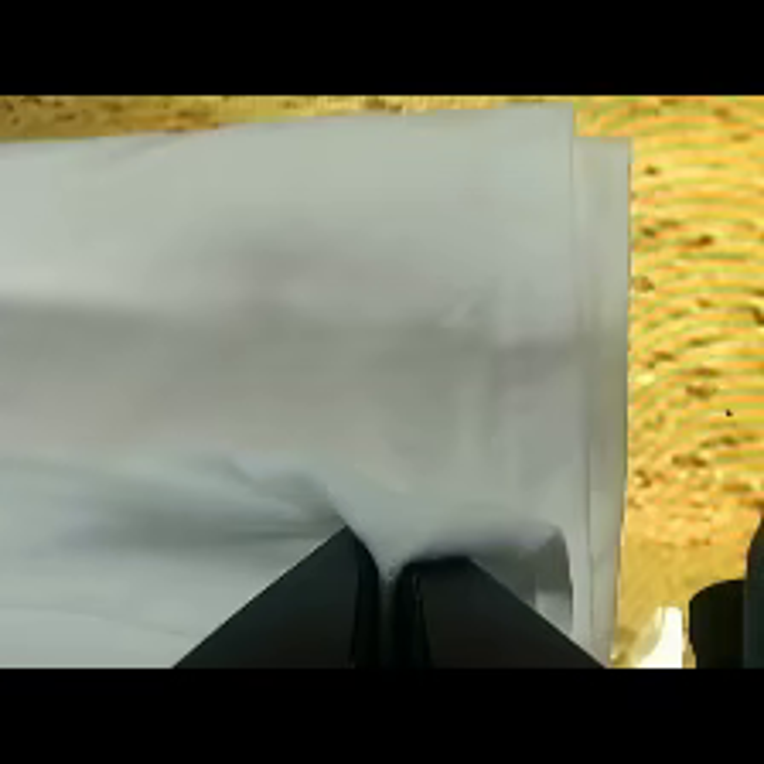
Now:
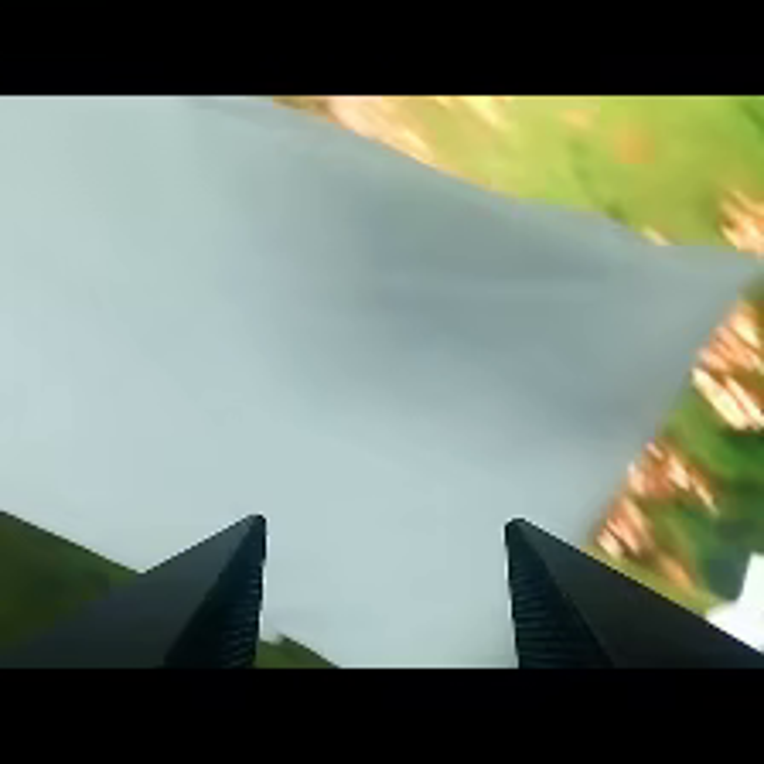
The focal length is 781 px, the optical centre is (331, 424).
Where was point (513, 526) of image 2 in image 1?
on the gripper
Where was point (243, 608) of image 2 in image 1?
on the gripper
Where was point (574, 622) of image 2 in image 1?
on the gripper
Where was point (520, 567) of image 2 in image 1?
on the gripper
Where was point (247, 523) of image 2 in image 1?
on the gripper
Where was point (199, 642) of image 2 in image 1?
on the gripper
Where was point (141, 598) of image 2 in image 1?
on the gripper
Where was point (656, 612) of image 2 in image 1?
on the gripper
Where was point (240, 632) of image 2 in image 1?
on the gripper
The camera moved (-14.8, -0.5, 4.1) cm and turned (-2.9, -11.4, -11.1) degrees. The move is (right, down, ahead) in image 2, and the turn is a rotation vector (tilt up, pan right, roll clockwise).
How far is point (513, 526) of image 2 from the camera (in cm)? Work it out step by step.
Same point in image 1: it moves with the camera, so can't triangulate
Depth by eye ≈ 16.1 cm
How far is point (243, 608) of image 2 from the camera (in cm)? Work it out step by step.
Same point in image 1: it moves with the camera, so can't triangulate
Depth by eye ≈ 15.0 cm
